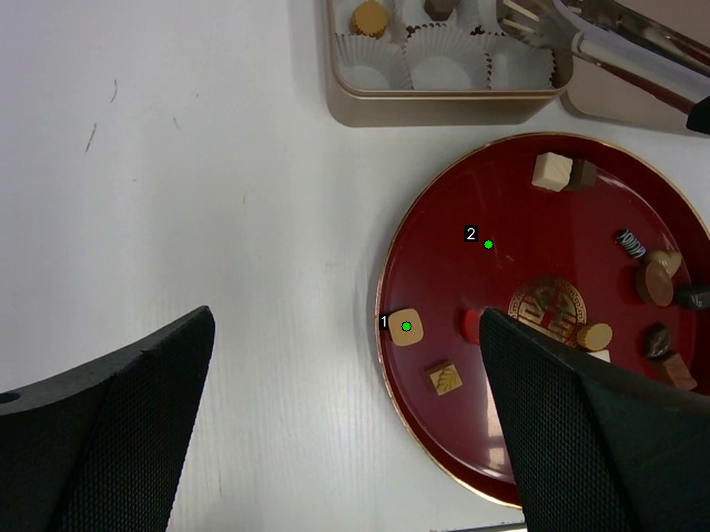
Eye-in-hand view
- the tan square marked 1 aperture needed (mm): 25
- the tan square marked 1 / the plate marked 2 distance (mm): 99
